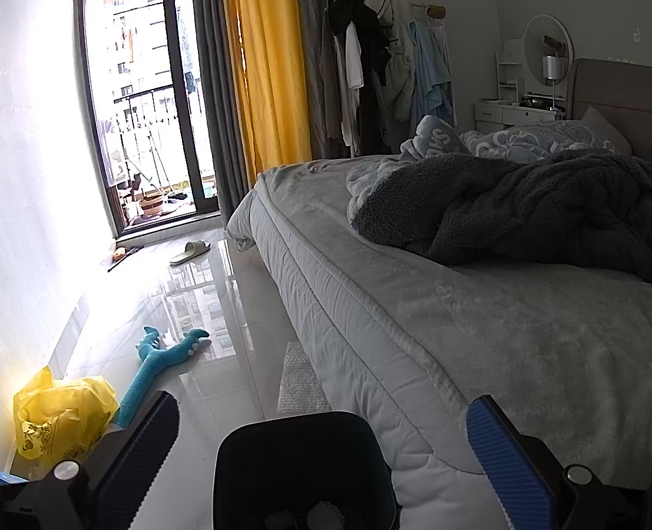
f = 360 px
* **distance from camera to the yellow plastic bag at (59, 417):** 64.4 cm
* **the teal plush toy at (165, 358) vs the grey blanket at (589, 210) nearer:** the grey blanket
* **deeper object, the slipper at (191, 253) vs the bed at (530, 328):** the slipper
* **the dark trash bin at (306, 499) depth value:** 57.6 cm
